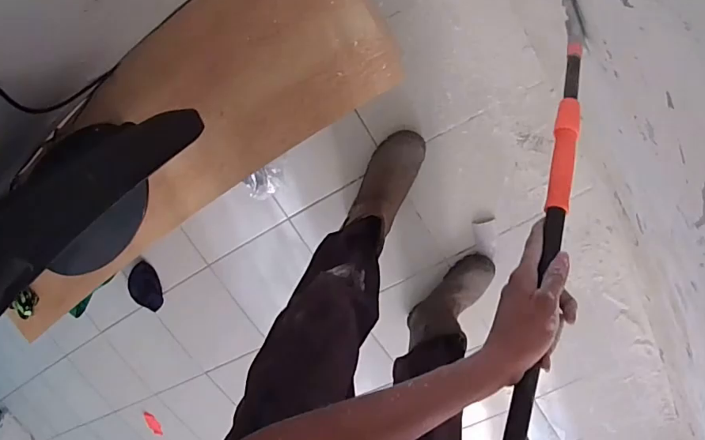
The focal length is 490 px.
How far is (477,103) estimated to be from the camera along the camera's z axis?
108.0 centimetres

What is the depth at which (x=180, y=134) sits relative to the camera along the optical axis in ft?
2.186

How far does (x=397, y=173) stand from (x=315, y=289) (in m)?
0.473

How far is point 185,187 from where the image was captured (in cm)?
84.0

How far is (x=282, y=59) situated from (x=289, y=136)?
0.415ft

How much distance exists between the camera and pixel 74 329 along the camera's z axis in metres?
1.568

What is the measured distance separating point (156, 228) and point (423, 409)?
688 millimetres

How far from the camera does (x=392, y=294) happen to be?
4.306 feet

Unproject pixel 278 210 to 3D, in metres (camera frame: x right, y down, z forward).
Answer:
(-0.191, -0.023, 1.246)

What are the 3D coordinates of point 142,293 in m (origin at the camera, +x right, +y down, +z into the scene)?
(-0.681, 0.233, 1.453)

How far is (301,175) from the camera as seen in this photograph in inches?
47.19

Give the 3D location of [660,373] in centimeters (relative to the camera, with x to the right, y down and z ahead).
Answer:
(98.5, 52.4, 130.6)

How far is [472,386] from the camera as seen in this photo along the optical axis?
39.1cm

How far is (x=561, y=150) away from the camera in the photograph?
1.635 feet

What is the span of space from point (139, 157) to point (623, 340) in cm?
137.2

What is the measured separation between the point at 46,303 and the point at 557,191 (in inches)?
43.23

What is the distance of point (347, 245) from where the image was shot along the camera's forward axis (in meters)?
0.897
